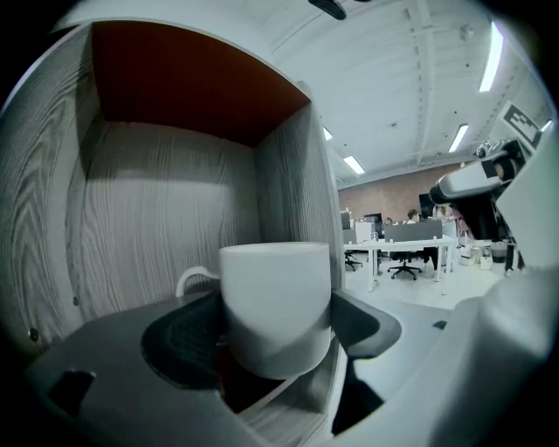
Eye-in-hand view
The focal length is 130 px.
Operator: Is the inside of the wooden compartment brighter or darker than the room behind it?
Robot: Darker than the room
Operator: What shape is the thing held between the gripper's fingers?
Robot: Roughly cylindrical, with rounded bottom edges
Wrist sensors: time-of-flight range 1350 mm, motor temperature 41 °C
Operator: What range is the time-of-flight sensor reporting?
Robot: The time-of-flight sensor is reporting 1350 mm.
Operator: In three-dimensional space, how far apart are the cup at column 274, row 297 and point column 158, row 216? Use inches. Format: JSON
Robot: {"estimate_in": 6.0}
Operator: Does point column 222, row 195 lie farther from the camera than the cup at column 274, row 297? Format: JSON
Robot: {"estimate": true}
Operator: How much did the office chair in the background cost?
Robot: The photo can't tell me what the chair cost.
